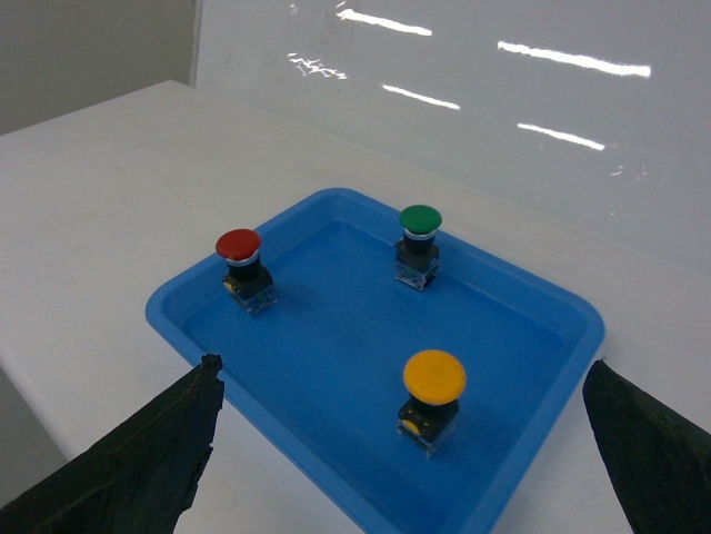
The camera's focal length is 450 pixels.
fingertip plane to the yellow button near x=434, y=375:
131 millimetres.
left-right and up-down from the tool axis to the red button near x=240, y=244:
113 millimetres to the left and 93 millimetres down.
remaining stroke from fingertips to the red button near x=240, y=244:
260 millimetres.
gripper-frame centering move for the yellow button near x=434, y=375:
35 millimetres to the right and 118 millimetres down.
